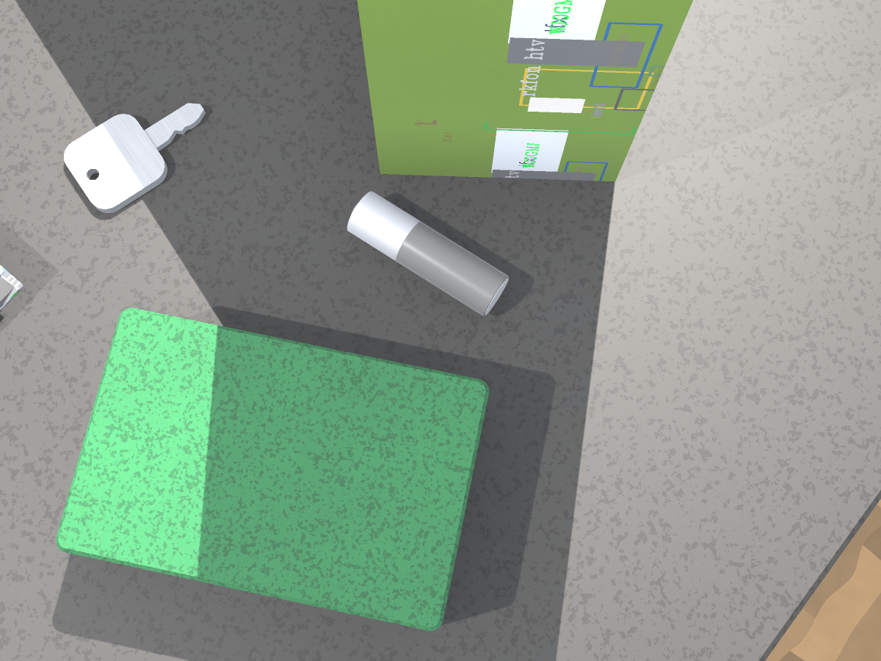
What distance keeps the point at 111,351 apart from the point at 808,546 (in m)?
0.207

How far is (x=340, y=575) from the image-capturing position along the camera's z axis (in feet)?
0.973

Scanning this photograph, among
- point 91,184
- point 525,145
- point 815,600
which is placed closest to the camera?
point 525,145

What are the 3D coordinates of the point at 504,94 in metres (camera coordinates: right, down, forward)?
(0.017, -0.062, 0.294)

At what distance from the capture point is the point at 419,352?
13.39 inches

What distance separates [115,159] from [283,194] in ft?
0.176

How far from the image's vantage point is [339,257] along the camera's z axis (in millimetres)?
347

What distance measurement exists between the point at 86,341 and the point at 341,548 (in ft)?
0.349

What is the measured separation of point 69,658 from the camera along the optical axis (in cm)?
31.9

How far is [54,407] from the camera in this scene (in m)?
0.336

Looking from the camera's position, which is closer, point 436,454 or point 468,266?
point 436,454

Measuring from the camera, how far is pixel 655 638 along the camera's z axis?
0.321 m

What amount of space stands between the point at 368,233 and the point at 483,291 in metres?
0.039

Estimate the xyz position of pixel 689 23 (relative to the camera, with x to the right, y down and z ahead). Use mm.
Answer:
(81, -100, 366)

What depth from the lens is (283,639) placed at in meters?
0.320

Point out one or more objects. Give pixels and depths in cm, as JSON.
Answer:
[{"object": "battery", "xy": [427, 253], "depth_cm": 33.3}]

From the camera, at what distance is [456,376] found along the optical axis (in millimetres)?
310

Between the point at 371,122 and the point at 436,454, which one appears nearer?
the point at 436,454
